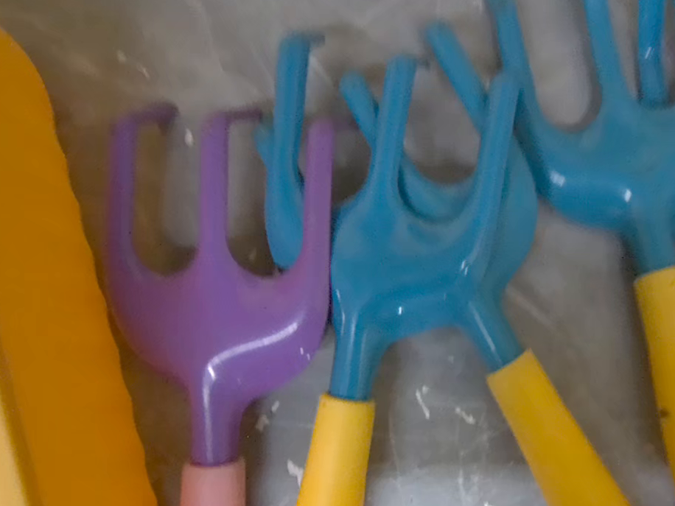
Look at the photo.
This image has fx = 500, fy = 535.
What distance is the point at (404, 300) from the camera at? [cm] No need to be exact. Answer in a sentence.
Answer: From where the picture was taken, the point at (404, 300) is about 15 cm away.
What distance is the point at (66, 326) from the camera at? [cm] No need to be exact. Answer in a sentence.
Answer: From where the picture was taken, the point at (66, 326) is about 16 cm away.
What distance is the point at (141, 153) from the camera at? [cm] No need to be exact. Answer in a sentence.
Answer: From where the picture was taken, the point at (141, 153) is about 20 cm away.
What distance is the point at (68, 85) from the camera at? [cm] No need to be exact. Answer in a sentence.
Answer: From where the picture was taken, the point at (68, 85) is about 21 cm away.
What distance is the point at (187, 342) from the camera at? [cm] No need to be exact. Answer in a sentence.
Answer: From where the picture was taken, the point at (187, 342) is about 16 cm away.
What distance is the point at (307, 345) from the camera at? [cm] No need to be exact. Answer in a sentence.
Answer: From where the picture was taken, the point at (307, 345) is about 16 cm away.
